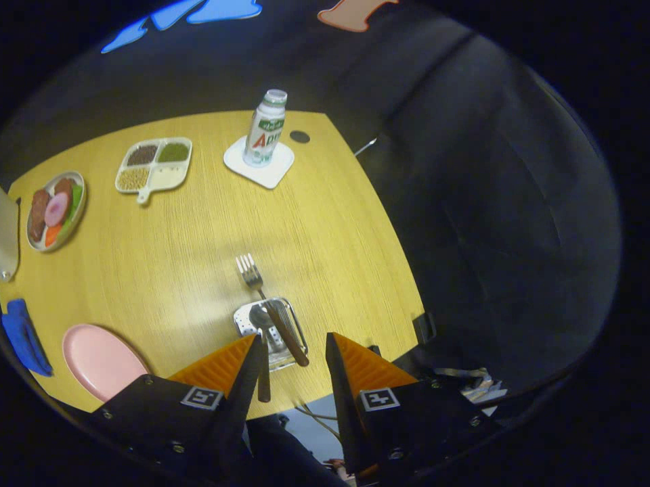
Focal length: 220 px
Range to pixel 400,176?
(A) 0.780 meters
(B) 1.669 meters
(A)
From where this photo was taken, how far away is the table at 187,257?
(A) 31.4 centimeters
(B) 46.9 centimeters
(A)
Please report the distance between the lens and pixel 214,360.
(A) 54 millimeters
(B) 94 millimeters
(B)
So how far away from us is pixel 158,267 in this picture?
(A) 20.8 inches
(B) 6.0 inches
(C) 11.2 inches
(C)
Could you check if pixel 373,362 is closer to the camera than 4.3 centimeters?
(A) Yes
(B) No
(B)
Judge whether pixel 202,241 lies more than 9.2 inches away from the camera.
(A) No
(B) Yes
(B)
